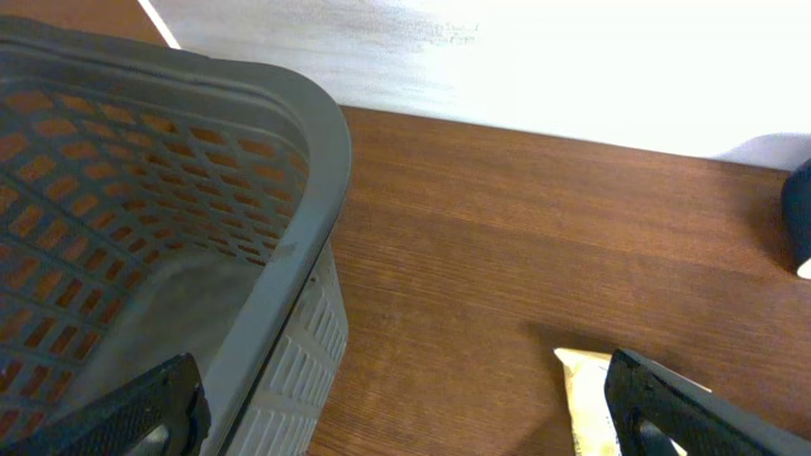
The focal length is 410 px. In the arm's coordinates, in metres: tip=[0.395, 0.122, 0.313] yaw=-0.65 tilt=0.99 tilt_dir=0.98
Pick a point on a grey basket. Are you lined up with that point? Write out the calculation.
Grey basket: at (175, 151)
Going straight down, the gripper lands at: (431, 443)
Offset right in the picture ~ -0.173 m
Offset up in the picture ~ 0.173 m
Picture right, in the arm's axes = (cos(yaw), sin(yaw)) = (cos(-0.65), sin(-0.65)) = (0.796, -0.605)
Picture up, in the arm's axes = (-sin(yaw), cos(yaw)) = (0.605, 0.796)
Move = offset right * picture right + offset up * picture up = -0.173 * (0.796, -0.605) + 0.173 * (0.605, 0.796) = (-0.033, 0.242) m
Goal = tip + move = (0.395, 0.122) + (-0.033, 0.242) = (0.362, 0.364) m
Distance to move = sqrt((-0.033)**2 + 0.242**2) = 0.244 m
Lined up (within 0.02 m)? 0.244 >= 0.02, so no
